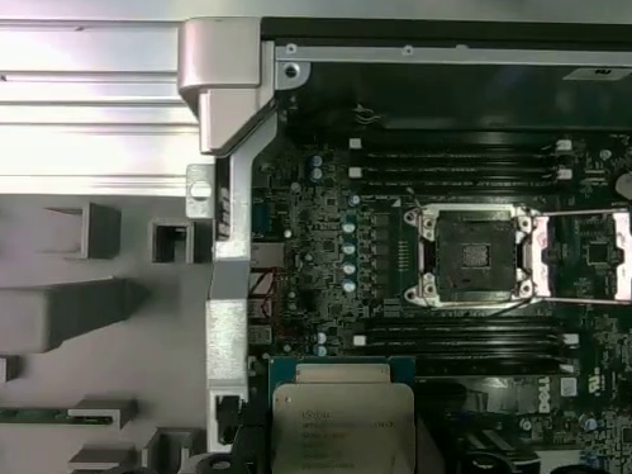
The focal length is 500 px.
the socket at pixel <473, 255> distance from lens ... 14.2 inches.
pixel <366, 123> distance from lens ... 13.8 inches.
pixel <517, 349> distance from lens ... 14.2 inches.
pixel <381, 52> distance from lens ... 8.4 inches.
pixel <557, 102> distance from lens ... 11.9 inches.
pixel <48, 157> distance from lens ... 14.7 inches.
